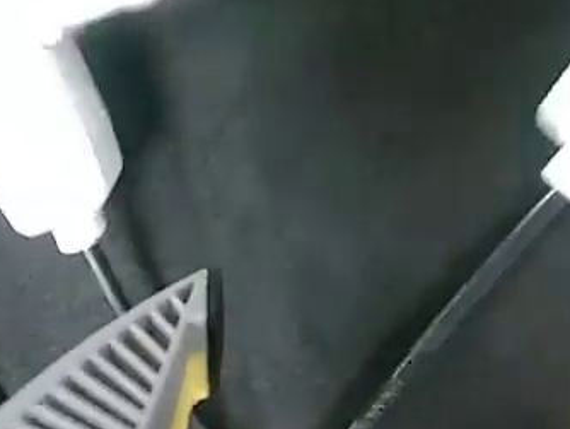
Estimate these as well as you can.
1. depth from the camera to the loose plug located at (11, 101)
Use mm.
132 mm or so.
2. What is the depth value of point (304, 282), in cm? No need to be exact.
Approximately 17 cm.
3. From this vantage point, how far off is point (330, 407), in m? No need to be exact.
Depth: 0.18 m.
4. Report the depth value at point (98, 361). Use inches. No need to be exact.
Around 4 in.
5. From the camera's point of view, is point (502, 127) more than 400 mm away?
no
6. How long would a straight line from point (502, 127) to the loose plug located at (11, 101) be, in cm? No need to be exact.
It's about 9 cm.
